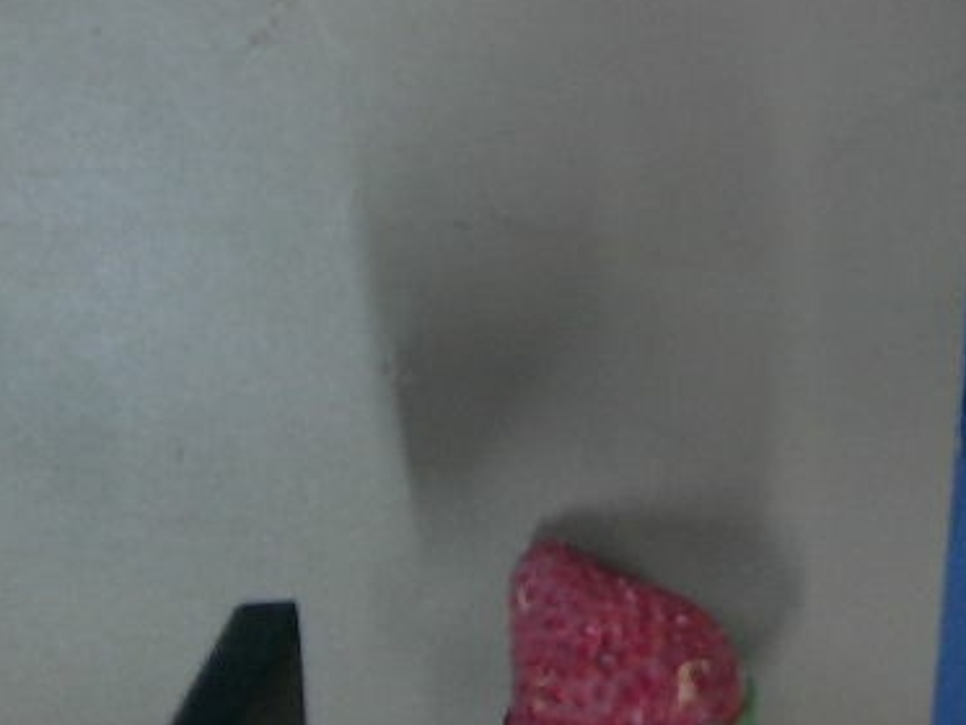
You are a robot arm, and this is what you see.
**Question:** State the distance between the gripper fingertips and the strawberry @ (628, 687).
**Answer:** 1.0 cm.

